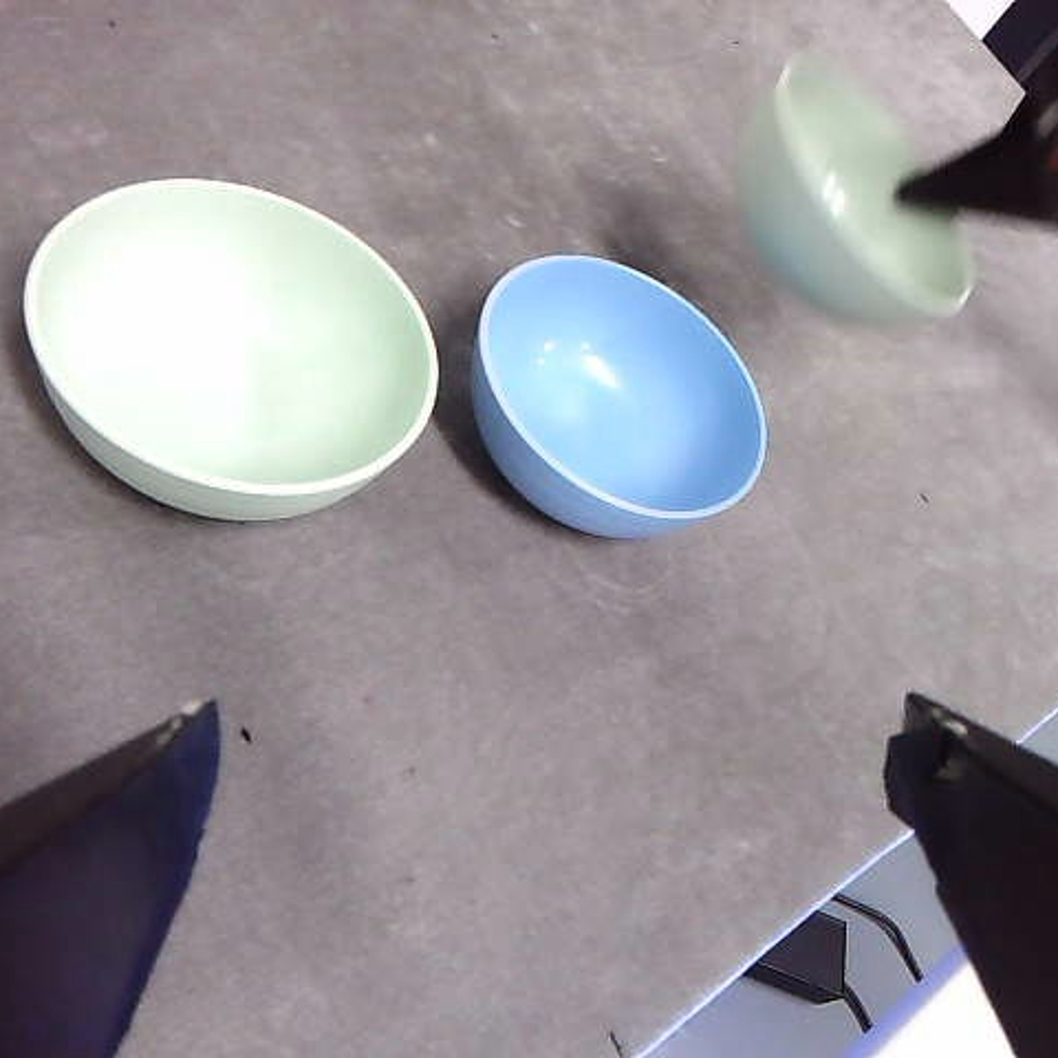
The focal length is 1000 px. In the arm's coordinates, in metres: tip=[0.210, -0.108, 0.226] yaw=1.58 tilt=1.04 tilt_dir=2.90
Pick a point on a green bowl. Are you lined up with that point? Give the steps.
Green bowl: pixel (836, 214)
Going straight down, the gripper lands at: (264, 1055)
Offset right in the picture ≈ 0.155 m
Offset up in the picture ≈ 0.294 m
Picture right, in the arm's axes = (cos(yaw), sin(yaw)) = (cos(1.58), sin(1.58)) = (-0.009, 1.000)
Picture up, in the arm's axes = (-sin(yaw), cos(yaw)) = (-1.000, -0.009)
Move = offset right × picture right + offset up × picture up = 0.155 × (-0.009, 1.000) + 0.294 × (-1.000, -0.009) = (-0.295, 0.152) m
Target = tip + move = (0.210, -0.108) + (-0.295, 0.152) = (-0.085, 0.044) m
Length of the move = √((-0.295)² + 0.152²) = 0.332 m
Lined up (within 0.02 m)? 0.332 ≥ 0.02, so no
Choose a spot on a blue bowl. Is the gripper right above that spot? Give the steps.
Blue bowl: pixel (620, 413)
Going straight down, the gripper lands at: (264, 1055)
Offset right in the picture ≈ 0.117 m
Offset up in the picture ≈ 0.276 m
Picture right, in the arm's axes = (cos(yaw), sin(yaw)) = (cos(1.58), sin(1.58)) = (-0.009, 1.000)
Picture up, in the arm's axes = (-sin(yaw), cos(yaw)) = (-1.000, -0.009)
Move = offset right × picture right + offset up × picture up = 0.117 × (-0.009, 1.000) + 0.276 × (-1.000, -0.009) = (-0.277, 0.115) m
Target = tip + move = (0.210, -0.108) + (-0.277, 0.115) = (-0.067, 0.007) m
Length of the move = √((-0.277)² + 0.115²) = 0.300 m
Lined up (within 0.02 m)? 0.300 ≥ 0.02, so no
